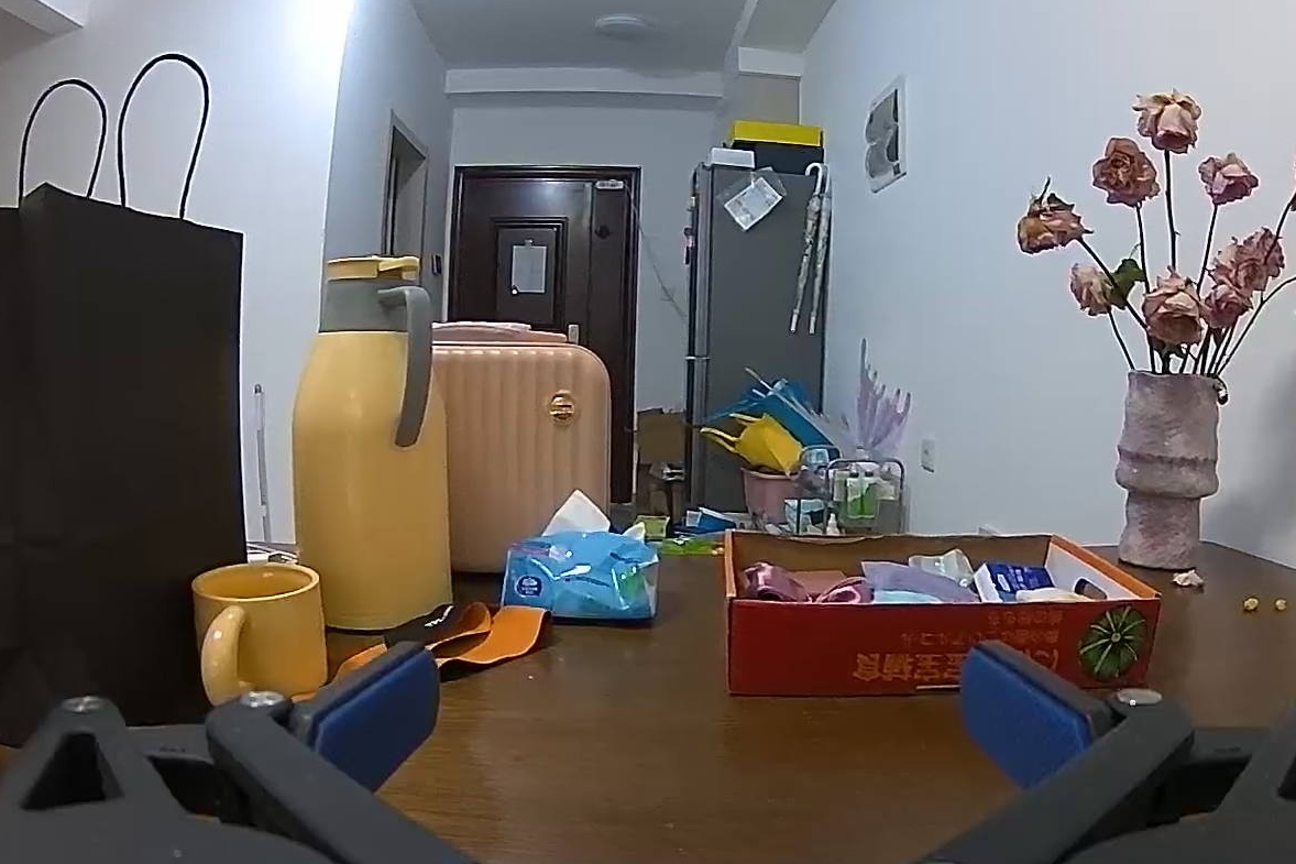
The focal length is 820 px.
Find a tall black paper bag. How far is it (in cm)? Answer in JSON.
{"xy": [86, 451], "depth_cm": 37.3}
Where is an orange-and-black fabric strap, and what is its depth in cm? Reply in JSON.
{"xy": [487, 633], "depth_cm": 64.7}
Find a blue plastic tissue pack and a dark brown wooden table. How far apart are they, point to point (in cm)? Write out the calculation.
Blue plastic tissue pack: pixel (581, 578), depth ~ 69.9 cm
Dark brown wooden table: pixel (663, 770), depth ~ 44.7 cm
Difference in the image plane ~ 11.0 cm
Depth difference = 69.9 - 44.7 = 25.2 cm
Total distance = sqrt(difference in the image plane**2 + depth difference**2) = sqrt(11.0**2 + 25.2**2) = 27.5 cm
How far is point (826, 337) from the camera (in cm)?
347.1
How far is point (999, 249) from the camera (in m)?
1.842
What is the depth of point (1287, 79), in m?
0.839
